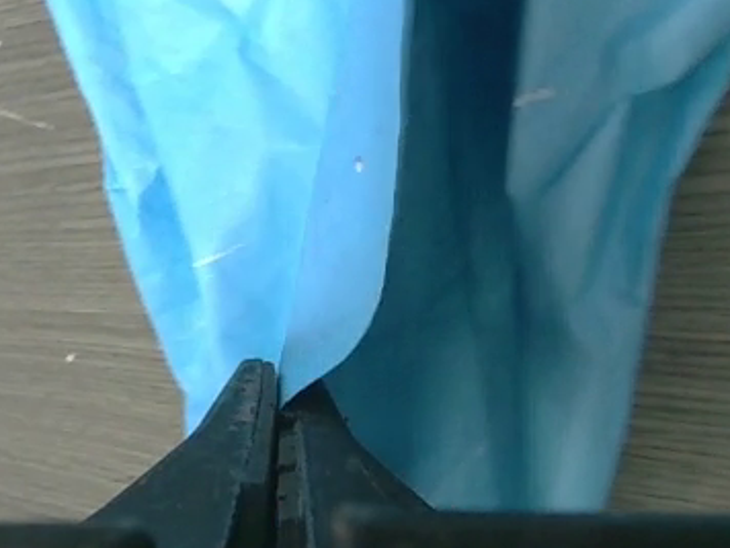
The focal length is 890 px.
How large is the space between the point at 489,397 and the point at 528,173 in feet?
0.138

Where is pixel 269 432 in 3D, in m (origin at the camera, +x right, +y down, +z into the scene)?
(-0.012, 0.020, 0.111)

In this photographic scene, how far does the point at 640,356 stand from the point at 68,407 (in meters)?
0.175

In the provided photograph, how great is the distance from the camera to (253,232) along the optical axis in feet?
0.582

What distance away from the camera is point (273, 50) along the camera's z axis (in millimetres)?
172

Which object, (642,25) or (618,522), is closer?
(618,522)

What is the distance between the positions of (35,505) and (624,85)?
22.8 cm

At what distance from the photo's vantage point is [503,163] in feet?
0.536

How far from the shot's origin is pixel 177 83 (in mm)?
182

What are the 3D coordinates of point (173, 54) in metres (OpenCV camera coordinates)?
(-0.040, -0.046, 0.182)

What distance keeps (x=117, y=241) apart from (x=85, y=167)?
2.5cm

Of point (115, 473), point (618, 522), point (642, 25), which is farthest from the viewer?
point (115, 473)

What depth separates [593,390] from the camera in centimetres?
17.1

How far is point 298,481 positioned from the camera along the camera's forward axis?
0.309ft

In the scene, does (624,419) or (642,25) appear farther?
(624,419)

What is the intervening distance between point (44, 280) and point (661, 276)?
0.603 ft

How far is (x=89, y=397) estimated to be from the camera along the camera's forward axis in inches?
10.46

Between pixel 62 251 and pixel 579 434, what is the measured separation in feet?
0.547

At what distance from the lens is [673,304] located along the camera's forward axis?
177 mm

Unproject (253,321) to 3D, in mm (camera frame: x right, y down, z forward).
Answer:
(-23, 10, 179)

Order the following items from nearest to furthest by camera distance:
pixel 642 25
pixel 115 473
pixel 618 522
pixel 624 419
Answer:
pixel 618 522, pixel 642 25, pixel 624 419, pixel 115 473

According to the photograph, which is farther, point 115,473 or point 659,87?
point 115,473

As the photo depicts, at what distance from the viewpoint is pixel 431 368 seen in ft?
0.536
